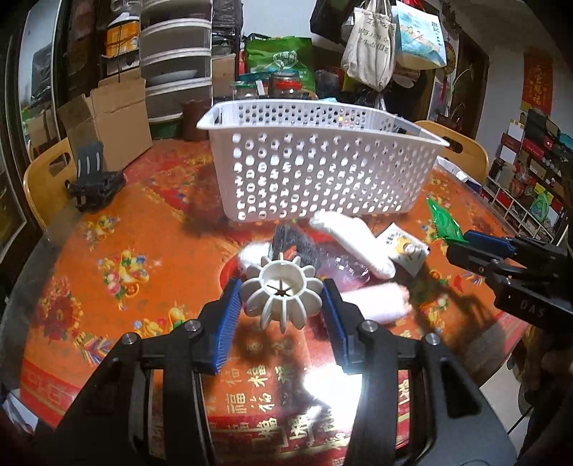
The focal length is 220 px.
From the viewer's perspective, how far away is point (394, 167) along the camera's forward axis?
0.22 m

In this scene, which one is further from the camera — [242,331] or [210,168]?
[210,168]

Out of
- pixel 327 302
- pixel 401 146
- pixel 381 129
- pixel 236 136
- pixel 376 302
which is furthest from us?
pixel 381 129

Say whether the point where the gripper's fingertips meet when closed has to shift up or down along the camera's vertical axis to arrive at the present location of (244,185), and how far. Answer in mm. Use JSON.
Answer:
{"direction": "up", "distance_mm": 76}

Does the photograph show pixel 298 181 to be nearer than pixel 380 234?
Yes

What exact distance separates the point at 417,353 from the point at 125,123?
591 millimetres

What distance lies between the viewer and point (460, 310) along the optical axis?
16.8cm

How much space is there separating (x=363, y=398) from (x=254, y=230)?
22.9 centimetres

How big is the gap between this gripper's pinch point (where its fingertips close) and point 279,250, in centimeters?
5.1

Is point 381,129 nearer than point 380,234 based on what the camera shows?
No

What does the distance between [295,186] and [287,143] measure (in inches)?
2.07

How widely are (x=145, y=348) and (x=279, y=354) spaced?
114 mm

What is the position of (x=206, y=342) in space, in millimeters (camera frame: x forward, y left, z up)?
(70, 28, -43)

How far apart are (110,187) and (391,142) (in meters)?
0.41

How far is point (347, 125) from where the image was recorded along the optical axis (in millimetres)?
380

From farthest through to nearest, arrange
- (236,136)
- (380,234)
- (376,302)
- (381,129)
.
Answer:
(381,129) > (380,234) > (236,136) > (376,302)

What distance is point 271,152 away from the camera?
0.20 meters

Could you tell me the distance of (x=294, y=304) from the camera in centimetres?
9.6

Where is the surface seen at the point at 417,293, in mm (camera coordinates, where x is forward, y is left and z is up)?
(192, -144, -71)

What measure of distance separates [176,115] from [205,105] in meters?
0.12

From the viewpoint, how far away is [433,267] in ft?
0.72

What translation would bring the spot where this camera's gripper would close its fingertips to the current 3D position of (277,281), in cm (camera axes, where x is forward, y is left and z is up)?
(-2.2, 0.2, 0.7)

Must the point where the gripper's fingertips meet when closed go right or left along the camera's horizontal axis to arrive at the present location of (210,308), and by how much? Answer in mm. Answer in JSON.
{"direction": "left", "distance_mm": 31}

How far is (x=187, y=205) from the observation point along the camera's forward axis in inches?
11.69

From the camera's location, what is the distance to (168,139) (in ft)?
1.83

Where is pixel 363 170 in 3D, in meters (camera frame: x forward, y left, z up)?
(0.219, -0.088, 0.059)

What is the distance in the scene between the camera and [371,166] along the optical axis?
21.6 cm
